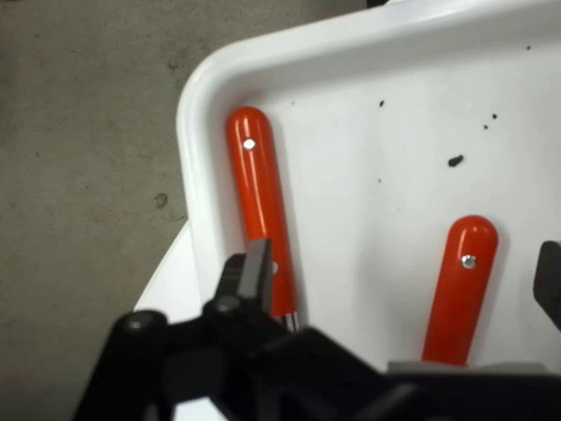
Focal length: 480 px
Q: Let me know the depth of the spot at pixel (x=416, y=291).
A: about 190 millimetres
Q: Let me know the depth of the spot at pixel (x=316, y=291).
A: about 204 millimetres
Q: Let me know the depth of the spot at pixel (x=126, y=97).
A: about 1110 millimetres
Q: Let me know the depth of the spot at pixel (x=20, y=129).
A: about 1205 millimetres
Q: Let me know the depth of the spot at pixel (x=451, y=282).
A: about 175 millimetres
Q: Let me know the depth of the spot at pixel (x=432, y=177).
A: about 186 millimetres
